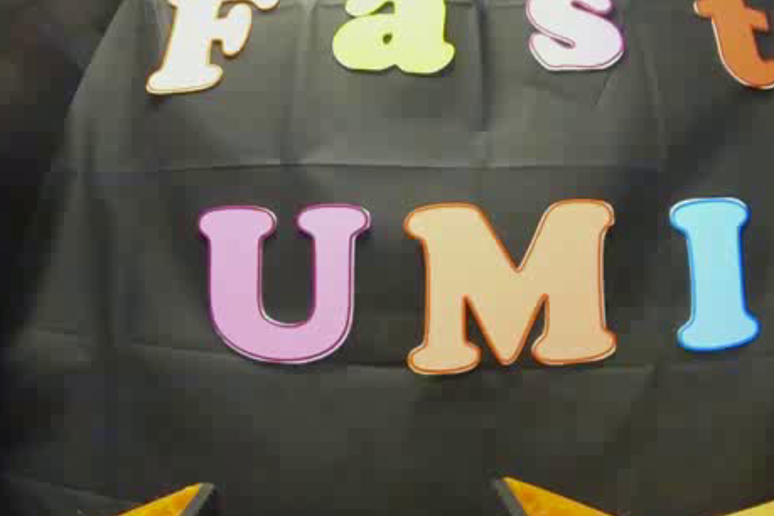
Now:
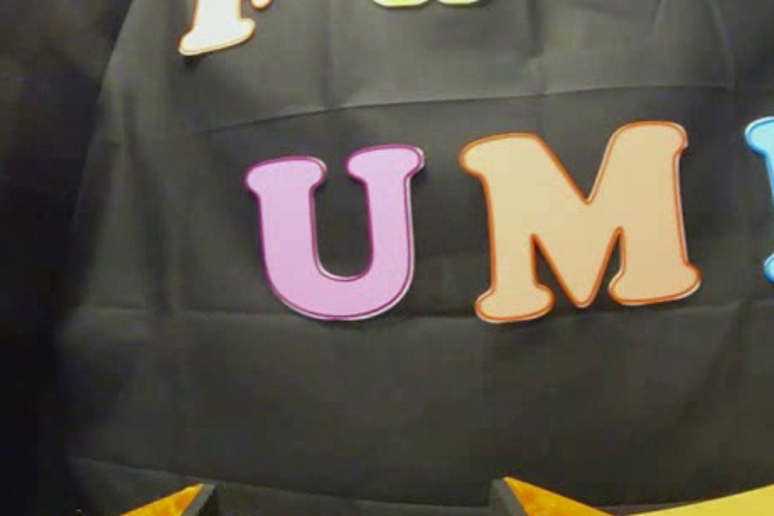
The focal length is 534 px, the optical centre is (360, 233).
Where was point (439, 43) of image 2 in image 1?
[395, 109]
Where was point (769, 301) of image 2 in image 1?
[680, 365]
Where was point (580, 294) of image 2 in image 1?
[505, 352]
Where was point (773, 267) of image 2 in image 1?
[685, 335]
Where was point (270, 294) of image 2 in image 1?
[213, 333]
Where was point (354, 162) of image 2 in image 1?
[305, 217]
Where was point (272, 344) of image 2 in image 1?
[211, 381]
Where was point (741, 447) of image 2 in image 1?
[650, 495]
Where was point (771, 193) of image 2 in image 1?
[689, 268]
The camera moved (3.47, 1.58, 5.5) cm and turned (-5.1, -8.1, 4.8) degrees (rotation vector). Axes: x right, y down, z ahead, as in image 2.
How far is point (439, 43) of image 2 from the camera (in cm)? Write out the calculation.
Match in image 1: (395, 109)
Lens distortion: too large to triangulate
Estimated depth ~ 80.6 cm
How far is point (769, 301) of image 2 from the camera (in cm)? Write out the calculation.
Match in image 1: (680, 365)
Lens distortion: too large to triangulate
Estimated depth ~ 60.9 cm
